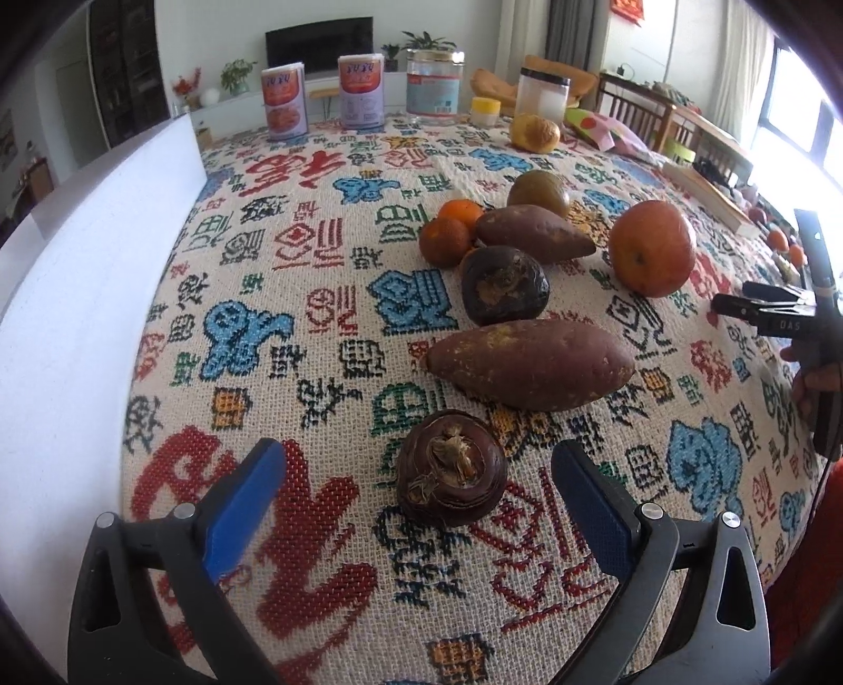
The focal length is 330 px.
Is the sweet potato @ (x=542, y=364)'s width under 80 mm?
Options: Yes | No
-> Yes
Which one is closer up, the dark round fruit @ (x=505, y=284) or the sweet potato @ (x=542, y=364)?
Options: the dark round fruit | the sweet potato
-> the sweet potato
